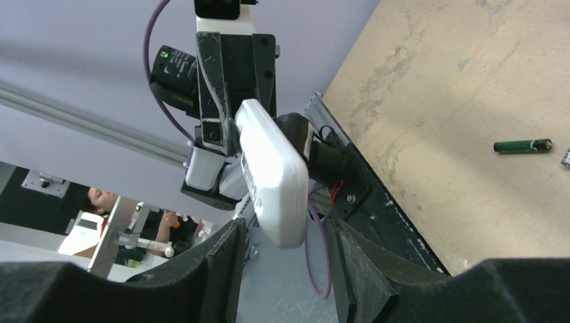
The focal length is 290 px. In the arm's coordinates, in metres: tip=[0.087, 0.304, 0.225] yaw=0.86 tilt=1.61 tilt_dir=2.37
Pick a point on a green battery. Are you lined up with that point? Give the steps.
Green battery: pixel (539, 145)
Where the gripper would land if it went straight down: (286, 217)
Error right in the image ≈ 0.080 m
Error up in the image ≈ 0.098 m
Image right, in the arm's axes = (cos(yaw), sin(yaw)) = (cos(0.86), sin(0.86)) = (0.652, 0.758)
Image up, in the arm's axes = (-sin(yaw), cos(yaw)) = (-0.758, 0.652)
Move = error right × image right + error up × image up = 0.080 × (0.652, 0.758) + 0.098 × (-0.758, 0.652) = (-0.022, 0.125) m
Goal = tip + move = (0.087, 0.304) + (-0.022, 0.125) = (0.065, 0.429) m
Distance to move = √((-0.022)² + 0.125²) = 0.127 m
Lined up (within 0.02 m)? 0.127 ≥ 0.02, so no
